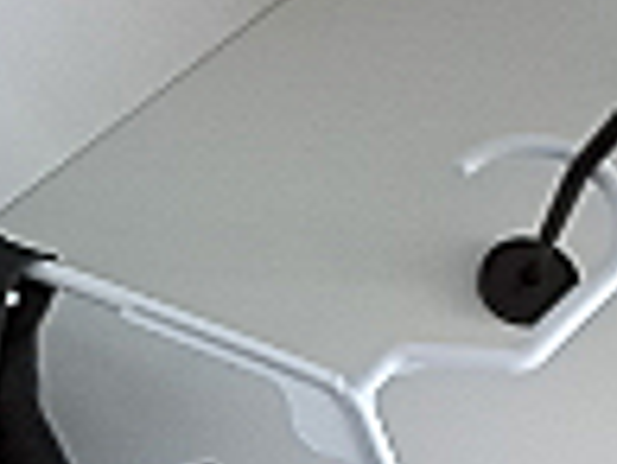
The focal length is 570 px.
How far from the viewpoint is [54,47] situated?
335mm

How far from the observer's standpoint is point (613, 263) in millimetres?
298

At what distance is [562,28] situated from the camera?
38.8 cm

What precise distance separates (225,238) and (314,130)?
0.093 m

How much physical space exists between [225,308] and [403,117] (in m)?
0.164

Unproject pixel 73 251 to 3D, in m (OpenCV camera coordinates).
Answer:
(-0.143, 0.012, 0.340)

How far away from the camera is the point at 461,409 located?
0.271 m

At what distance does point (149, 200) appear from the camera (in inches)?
13.90

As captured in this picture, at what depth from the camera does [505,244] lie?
29.6cm

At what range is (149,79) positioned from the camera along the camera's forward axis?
39.2cm

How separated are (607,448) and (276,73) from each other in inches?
11.55

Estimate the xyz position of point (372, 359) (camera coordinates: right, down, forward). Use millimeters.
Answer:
(32, 64, 287)

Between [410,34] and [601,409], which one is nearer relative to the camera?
[601,409]

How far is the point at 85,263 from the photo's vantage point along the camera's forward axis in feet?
1.097

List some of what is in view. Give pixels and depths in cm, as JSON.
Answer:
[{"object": "black hook", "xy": [524, 282], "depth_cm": 28.1}]

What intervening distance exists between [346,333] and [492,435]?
84 millimetres

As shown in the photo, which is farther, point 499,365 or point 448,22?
point 448,22
